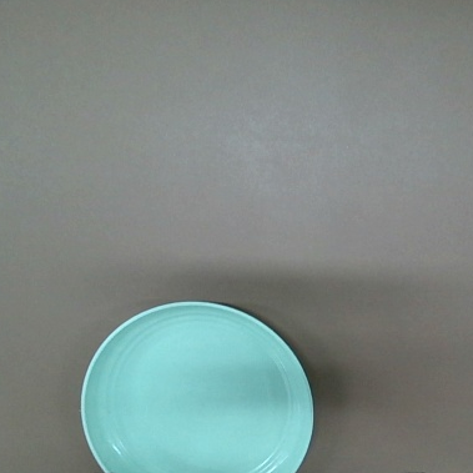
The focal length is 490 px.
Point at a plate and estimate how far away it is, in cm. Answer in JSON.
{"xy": [197, 402], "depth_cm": 43.2}
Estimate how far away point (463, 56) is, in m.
0.38
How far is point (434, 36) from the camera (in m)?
0.38
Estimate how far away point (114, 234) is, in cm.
40.8
